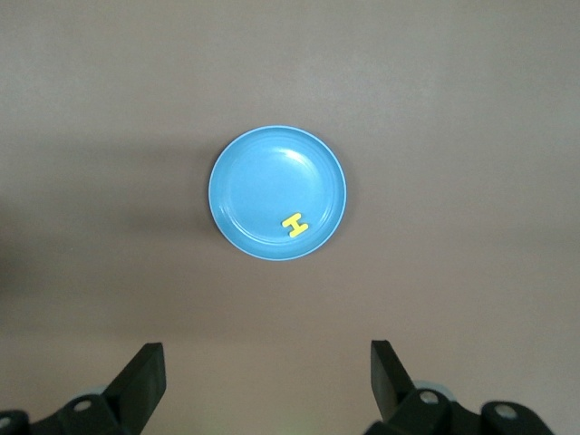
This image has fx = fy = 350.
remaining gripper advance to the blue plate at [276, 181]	36.4 centimetres
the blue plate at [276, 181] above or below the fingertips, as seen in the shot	above
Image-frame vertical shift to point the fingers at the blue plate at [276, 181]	up
